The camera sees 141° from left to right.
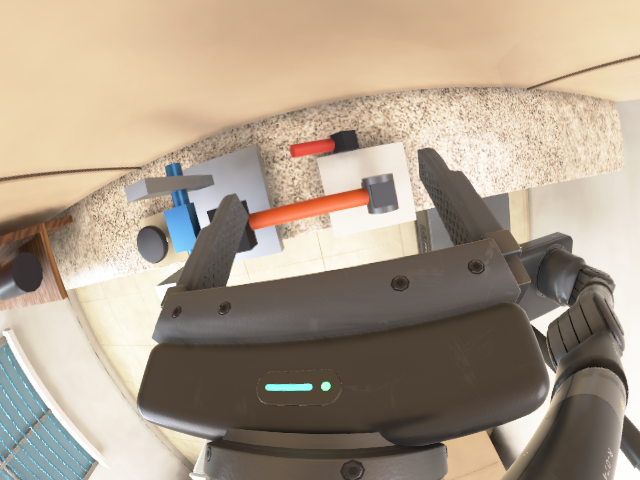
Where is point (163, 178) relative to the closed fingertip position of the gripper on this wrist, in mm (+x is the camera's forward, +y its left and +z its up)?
(70, 158, 27)

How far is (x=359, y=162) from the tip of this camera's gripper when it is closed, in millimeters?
263

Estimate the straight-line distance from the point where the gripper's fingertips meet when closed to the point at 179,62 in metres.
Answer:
0.160

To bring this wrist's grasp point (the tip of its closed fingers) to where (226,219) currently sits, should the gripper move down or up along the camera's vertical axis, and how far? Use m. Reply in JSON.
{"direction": "down", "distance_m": 0.022}

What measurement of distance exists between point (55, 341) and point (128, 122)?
2.431 metres

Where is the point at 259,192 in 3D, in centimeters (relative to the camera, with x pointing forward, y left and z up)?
(40.4, 9.7, 7.6)

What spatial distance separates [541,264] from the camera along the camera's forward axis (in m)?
0.568

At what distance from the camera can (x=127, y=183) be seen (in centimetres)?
44.5

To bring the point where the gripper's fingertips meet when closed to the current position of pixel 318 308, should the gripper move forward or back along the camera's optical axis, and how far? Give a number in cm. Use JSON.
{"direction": "back", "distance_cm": 8.7}

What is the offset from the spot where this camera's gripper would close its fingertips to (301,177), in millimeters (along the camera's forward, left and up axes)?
(287, 35, 74)

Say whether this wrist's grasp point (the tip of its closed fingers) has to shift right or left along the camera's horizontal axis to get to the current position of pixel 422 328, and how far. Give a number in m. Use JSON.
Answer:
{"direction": "right", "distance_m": 0.019}

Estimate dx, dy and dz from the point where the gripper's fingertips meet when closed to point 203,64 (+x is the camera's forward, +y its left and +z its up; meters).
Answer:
(0.022, 0.104, 0.117)

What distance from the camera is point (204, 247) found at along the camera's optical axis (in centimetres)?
12.1

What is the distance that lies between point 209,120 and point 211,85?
122 millimetres

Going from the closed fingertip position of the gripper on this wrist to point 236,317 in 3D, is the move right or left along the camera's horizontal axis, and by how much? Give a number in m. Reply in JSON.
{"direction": "left", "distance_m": 0.027}

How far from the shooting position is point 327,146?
14.28 inches

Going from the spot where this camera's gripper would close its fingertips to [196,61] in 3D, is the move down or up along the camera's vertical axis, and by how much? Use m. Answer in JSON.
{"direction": "up", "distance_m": 0.115}

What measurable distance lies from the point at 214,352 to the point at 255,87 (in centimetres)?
29.5

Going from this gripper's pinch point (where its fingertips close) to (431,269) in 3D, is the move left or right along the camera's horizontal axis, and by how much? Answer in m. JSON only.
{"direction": "right", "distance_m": 0.025}

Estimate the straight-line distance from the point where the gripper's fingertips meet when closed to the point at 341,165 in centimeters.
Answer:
25.8
